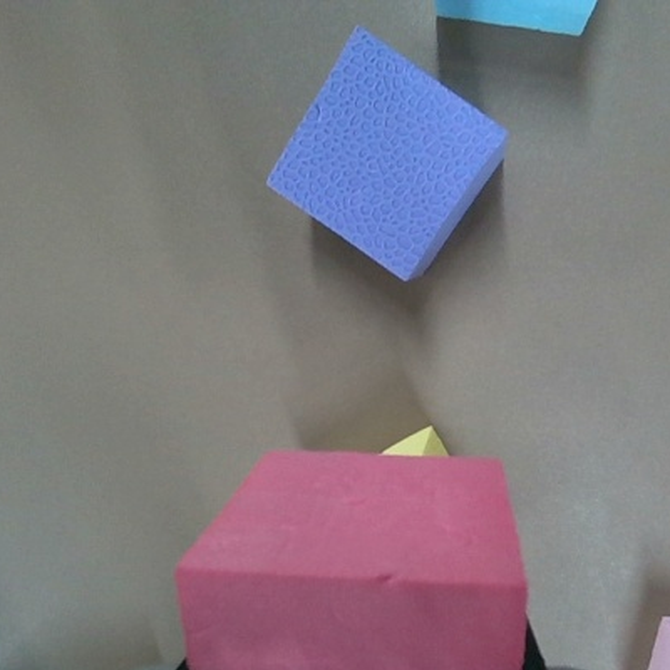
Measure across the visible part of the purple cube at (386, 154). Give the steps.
True size ≈ 6.0 cm
Edge pixels: (333, 231), (438, 81)
Size in pixels = sqrt((438 - 333)^2 + (231 - 81)^2) = 183 px
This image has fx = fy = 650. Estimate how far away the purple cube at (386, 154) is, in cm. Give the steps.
Depth = focal length * true size / size in pixels = 650 * 6.0 / 183 = 21.3 cm
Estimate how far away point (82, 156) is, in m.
0.291
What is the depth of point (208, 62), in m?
0.276
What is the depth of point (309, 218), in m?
0.286
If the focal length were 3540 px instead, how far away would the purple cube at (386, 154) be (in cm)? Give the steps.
Depth = focal length * true size / size in pixels = 3540 * 6.0 / 183 = 116.1 cm
